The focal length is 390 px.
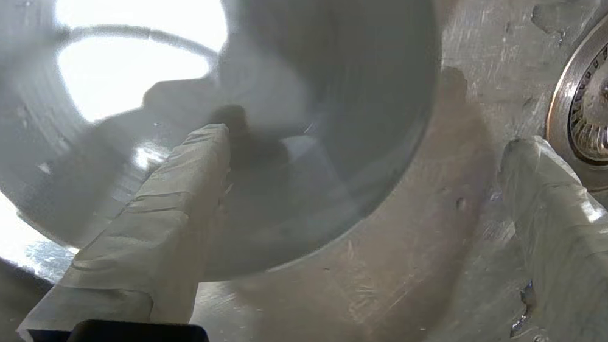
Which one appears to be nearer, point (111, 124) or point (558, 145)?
point (111, 124)

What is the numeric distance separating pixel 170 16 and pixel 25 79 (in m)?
0.05

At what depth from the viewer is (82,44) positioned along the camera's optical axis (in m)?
0.13

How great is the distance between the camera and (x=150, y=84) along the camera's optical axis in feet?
0.45

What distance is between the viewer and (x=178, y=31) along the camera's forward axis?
133 millimetres

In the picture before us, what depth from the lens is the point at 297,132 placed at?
16.2 cm

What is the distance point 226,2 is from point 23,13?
0.195 feet

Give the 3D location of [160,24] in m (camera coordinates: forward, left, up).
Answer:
(0.130, 0.046, 0.048)

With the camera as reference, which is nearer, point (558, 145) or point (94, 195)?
point (94, 195)

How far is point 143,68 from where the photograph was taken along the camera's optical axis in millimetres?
135

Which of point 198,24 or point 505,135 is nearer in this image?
point 198,24

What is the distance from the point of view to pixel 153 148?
0.482 ft

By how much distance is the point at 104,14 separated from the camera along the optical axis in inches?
4.95

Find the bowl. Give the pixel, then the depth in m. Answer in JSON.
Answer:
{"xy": [241, 70], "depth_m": 0.143}

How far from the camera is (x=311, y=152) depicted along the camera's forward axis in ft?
0.55

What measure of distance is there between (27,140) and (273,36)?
0.09m

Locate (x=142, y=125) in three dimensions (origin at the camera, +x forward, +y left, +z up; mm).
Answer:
(143, 57, 16)

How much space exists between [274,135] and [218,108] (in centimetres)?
2.5
